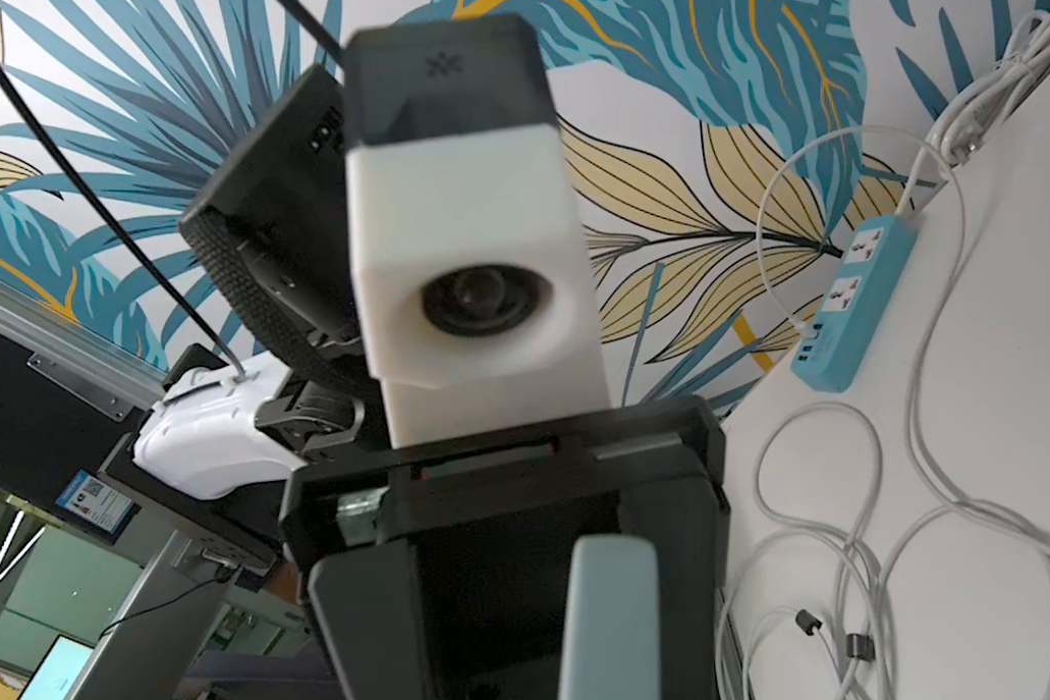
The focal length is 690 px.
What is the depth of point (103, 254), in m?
0.69
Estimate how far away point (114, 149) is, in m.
0.65
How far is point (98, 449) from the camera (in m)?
0.83
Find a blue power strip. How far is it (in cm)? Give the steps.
Position in the image: (828, 355)
Opposite edges: (813, 388), (898, 216)
Span in pixels = sqrt((898 - 813)^2 + (388 - 216)^2) = 192 px
True span ≈ 16.6 cm
Distance = focal length * true span / span in pixels = 690 * 16.6 / 192 = 59.7 cm
